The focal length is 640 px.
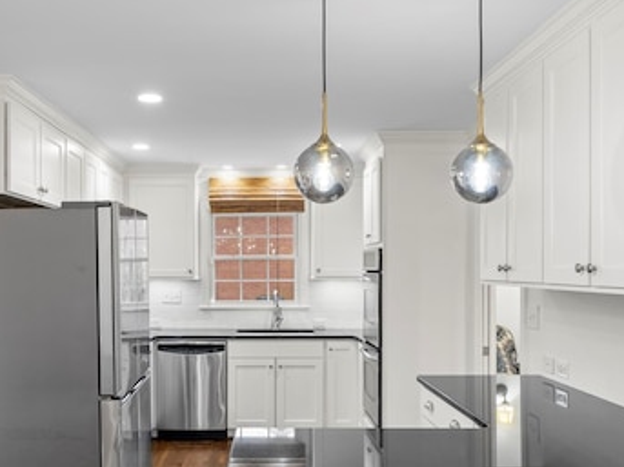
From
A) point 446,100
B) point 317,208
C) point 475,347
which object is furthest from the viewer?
point 317,208

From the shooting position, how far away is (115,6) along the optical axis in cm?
212

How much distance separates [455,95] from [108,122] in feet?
6.73

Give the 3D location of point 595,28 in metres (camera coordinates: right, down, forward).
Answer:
(0.89, -0.65, 2.14)

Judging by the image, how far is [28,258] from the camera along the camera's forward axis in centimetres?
288

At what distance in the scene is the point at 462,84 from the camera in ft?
10.6

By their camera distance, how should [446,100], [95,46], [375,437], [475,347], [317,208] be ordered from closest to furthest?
[375,437]
[95,46]
[446,100]
[475,347]
[317,208]

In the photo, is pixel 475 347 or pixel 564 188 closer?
pixel 564 188

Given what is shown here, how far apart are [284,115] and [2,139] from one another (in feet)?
5.17

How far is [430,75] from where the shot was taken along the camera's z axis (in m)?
3.06

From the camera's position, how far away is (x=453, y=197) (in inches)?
172

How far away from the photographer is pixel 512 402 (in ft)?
8.62

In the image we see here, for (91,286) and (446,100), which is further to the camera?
(446,100)

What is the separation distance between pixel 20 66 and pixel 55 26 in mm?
582

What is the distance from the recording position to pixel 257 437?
6.55 feet

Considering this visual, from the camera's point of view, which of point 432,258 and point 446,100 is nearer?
point 446,100

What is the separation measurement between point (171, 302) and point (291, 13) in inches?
155

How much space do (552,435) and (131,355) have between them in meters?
2.00

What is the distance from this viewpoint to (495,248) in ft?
9.71

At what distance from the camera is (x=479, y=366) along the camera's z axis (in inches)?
170

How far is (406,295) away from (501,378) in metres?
1.27

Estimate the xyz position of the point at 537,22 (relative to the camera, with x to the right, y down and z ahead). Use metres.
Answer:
(0.80, -0.76, 2.41)

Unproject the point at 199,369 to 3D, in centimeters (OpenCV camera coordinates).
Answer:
(-93, 112, 511)
